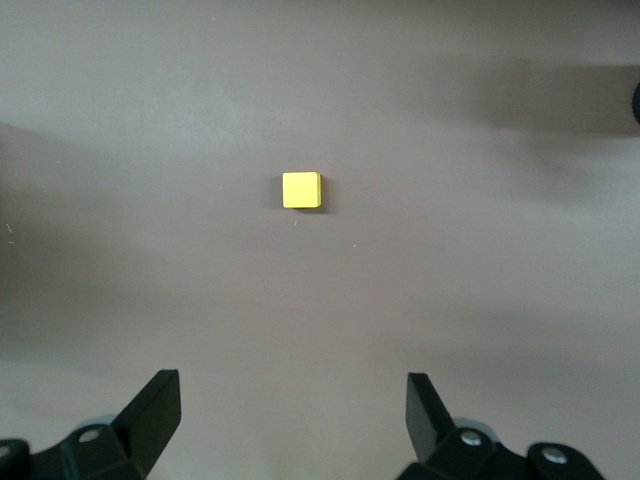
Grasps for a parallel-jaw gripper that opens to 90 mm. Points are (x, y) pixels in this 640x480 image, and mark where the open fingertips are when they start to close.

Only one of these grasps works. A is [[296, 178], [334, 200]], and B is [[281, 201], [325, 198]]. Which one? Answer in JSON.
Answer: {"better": "B", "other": "finger_hits_object"}

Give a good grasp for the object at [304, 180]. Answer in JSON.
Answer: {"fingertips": [[280, 189], [326, 189]]}

